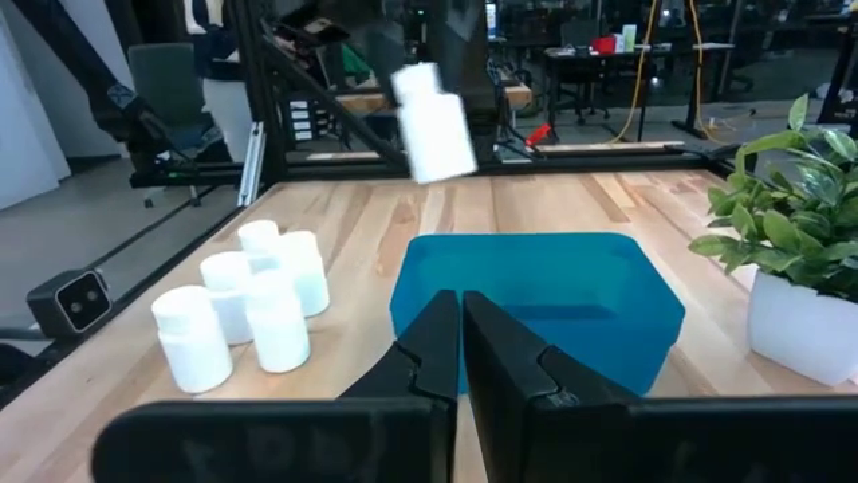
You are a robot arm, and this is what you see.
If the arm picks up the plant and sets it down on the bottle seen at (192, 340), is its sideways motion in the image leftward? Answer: yes
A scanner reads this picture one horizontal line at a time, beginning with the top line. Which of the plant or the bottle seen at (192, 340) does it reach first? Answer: the plant
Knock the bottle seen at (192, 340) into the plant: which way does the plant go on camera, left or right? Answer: right
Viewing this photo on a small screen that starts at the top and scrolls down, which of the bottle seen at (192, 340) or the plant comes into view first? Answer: the plant
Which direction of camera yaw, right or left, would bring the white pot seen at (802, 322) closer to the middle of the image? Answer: right
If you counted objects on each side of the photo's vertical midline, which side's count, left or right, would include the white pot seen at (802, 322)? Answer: right
